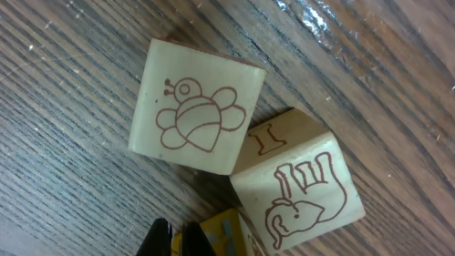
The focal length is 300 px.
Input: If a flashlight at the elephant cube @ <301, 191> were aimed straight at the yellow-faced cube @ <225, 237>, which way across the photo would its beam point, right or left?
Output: left
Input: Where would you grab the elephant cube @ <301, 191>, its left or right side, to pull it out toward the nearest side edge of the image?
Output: right
